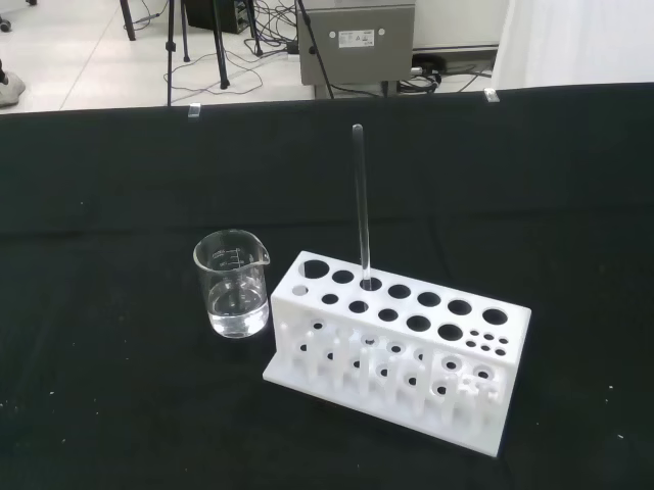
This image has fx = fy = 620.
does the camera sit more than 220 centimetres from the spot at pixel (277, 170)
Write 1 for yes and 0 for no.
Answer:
0
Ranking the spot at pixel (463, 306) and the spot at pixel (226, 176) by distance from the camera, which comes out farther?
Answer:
the spot at pixel (226, 176)
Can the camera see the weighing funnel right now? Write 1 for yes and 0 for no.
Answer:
0
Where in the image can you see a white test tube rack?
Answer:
(396, 346)
